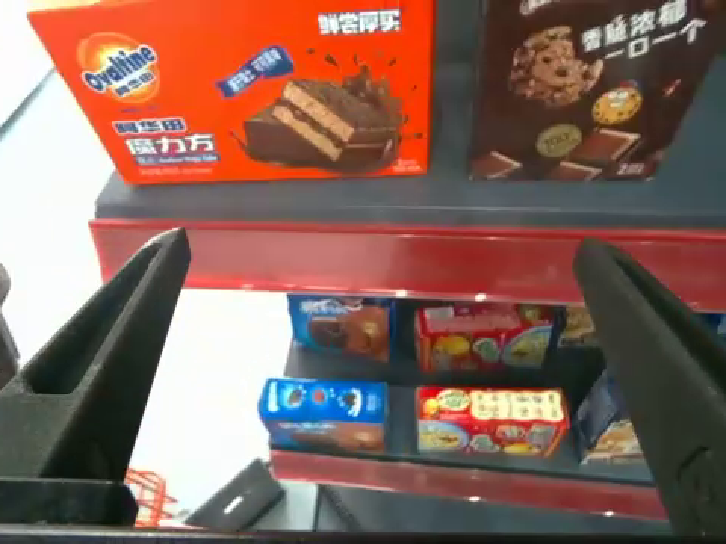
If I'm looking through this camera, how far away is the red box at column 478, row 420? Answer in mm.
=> The red box at column 478, row 420 sits about 478 mm away.
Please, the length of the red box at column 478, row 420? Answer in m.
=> I'd guess 0.139 m.
